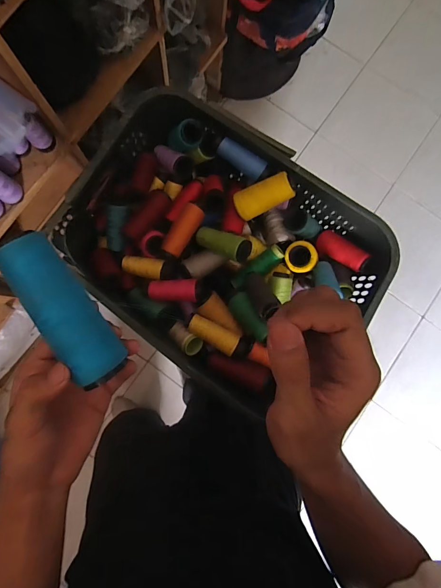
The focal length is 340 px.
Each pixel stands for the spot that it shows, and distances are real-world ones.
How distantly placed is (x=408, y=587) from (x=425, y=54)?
6.161 feet

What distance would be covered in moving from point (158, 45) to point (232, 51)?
0.603 meters

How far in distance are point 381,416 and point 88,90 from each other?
62.13 inches

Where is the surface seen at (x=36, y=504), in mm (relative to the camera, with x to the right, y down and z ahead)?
(-139, 157, 254)

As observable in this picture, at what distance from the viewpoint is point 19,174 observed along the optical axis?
688mm

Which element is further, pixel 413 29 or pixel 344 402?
pixel 413 29

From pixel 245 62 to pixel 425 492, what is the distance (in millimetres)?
1835

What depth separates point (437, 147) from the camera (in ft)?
4.515

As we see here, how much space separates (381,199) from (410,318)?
512mm

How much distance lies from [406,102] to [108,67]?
1.319 meters

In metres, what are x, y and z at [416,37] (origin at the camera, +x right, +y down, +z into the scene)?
(0.845, -1.111, 1.432)

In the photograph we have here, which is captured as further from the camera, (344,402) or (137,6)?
(137,6)

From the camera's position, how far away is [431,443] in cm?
139.7

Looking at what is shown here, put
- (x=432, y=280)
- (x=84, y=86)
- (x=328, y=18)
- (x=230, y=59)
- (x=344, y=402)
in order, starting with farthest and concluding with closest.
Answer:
1. (x=432, y=280)
2. (x=230, y=59)
3. (x=328, y=18)
4. (x=84, y=86)
5. (x=344, y=402)

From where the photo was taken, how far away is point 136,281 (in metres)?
0.687

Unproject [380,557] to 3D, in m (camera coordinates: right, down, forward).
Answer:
(0.137, 0.225, 0.303)

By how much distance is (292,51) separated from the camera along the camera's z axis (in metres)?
1.193

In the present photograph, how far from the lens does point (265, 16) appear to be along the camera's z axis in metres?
0.951

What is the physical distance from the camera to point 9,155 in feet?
1.955

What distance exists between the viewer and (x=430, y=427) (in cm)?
141.0

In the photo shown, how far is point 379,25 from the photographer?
1409mm

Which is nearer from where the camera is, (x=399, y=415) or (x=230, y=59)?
(x=230, y=59)

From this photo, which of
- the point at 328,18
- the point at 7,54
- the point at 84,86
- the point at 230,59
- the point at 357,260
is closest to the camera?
the point at 7,54
